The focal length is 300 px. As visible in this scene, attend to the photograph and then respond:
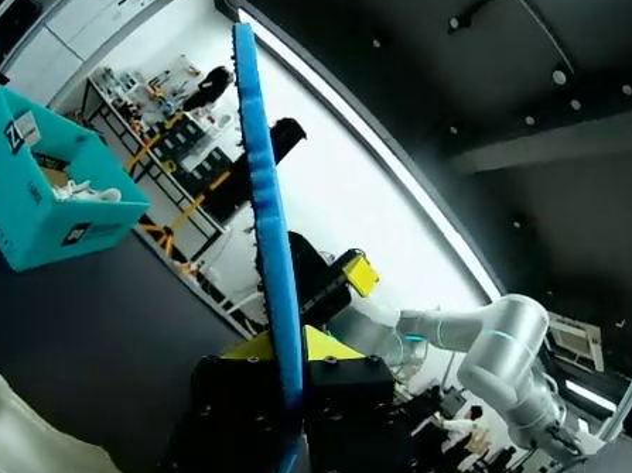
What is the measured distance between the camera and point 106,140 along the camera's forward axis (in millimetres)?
2715

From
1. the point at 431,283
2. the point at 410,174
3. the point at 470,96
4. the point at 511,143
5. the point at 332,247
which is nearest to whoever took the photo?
the point at 511,143

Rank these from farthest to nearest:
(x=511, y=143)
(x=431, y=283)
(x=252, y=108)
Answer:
(x=431, y=283)
(x=511, y=143)
(x=252, y=108)

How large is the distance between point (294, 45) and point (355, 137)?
4.243 ft

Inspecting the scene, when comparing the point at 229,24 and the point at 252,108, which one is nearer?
the point at 252,108

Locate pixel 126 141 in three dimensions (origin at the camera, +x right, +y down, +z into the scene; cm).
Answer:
(-222.2, -108.2, 287.0)

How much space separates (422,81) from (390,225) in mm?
1728

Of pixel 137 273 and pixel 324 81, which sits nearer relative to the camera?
pixel 137 273

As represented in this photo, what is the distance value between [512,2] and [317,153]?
2.57m

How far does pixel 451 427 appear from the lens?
3.06 m

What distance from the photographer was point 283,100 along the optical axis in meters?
3.18

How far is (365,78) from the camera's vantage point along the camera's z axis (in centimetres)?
291.3

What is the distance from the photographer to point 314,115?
326.8 centimetres

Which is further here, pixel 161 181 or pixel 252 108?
pixel 161 181

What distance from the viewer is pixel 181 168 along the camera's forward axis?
2664mm

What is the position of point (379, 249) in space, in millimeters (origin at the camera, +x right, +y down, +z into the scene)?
(758, 157, 3512)

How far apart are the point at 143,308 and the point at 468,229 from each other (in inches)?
139.98

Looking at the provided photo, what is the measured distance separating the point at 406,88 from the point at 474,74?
37.82 inches

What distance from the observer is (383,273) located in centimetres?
354.0

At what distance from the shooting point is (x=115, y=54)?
2.25 metres

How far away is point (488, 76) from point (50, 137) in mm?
2925

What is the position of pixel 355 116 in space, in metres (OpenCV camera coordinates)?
(0.424, -1.242, 2.915)

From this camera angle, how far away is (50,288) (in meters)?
0.34
